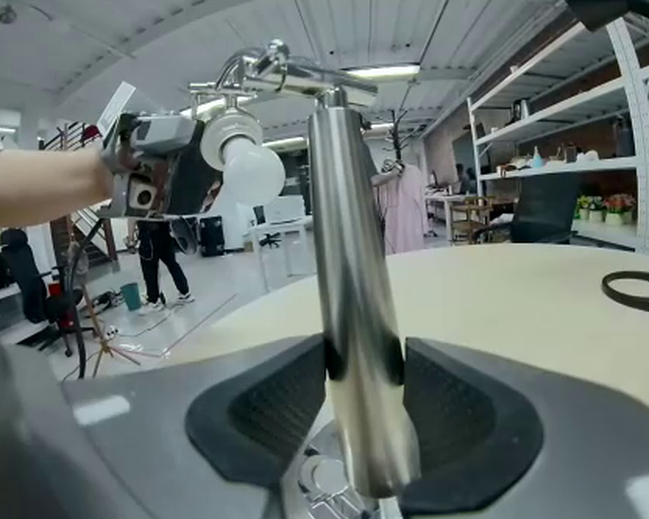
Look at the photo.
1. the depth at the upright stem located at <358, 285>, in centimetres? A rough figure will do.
8 centimetres
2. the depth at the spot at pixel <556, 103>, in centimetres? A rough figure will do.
124 centimetres
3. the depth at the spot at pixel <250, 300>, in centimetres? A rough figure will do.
257 centimetres
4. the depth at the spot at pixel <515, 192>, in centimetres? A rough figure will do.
220 centimetres
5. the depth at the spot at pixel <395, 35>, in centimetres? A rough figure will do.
190 centimetres
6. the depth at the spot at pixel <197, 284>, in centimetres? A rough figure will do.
335 centimetres
